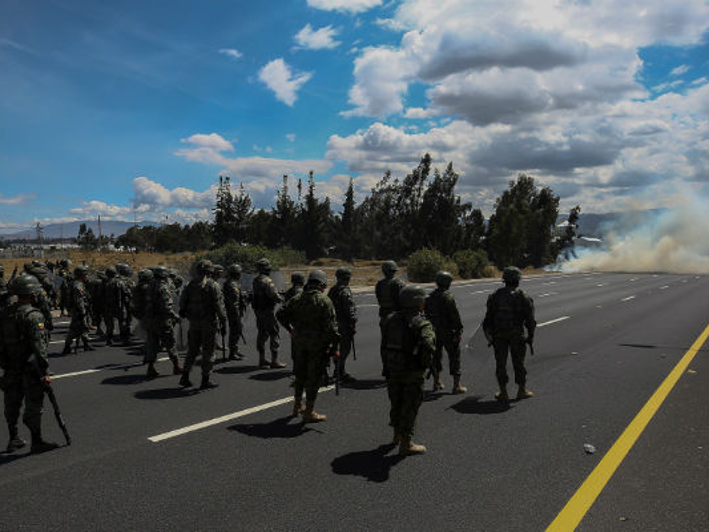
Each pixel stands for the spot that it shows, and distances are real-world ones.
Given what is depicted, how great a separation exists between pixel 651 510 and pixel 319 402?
417cm

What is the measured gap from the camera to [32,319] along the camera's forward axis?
519 cm

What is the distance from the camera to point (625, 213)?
7324 centimetres

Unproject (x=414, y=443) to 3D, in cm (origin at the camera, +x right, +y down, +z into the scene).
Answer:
(65, 192, 541)

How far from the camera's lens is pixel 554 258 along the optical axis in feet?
207

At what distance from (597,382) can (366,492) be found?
5.38 metres

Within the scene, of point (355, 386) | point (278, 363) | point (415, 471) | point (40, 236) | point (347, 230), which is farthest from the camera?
point (347, 230)

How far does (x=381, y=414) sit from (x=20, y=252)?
59.8 m

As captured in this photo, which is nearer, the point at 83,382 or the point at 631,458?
the point at 631,458

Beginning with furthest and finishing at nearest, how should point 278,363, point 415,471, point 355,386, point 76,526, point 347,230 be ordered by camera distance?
point 347,230
point 278,363
point 355,386
point 415,471
point 76,526

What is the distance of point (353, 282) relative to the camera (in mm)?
32819

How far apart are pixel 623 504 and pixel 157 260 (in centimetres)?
4711

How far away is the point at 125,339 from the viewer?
11.8 meters

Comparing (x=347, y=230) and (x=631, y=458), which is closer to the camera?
(x=631, y=458)

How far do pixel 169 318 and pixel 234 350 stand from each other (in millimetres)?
1843

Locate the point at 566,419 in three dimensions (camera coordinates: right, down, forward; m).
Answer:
(2.64, 1.91, 6.19)

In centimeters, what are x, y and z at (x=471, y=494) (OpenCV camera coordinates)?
(100, 194, 424)

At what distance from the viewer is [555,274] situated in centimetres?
4807

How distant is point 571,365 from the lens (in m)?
9.36

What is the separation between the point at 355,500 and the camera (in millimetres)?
4145

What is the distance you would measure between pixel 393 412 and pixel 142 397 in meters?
4.02

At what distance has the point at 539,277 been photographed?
43130mm
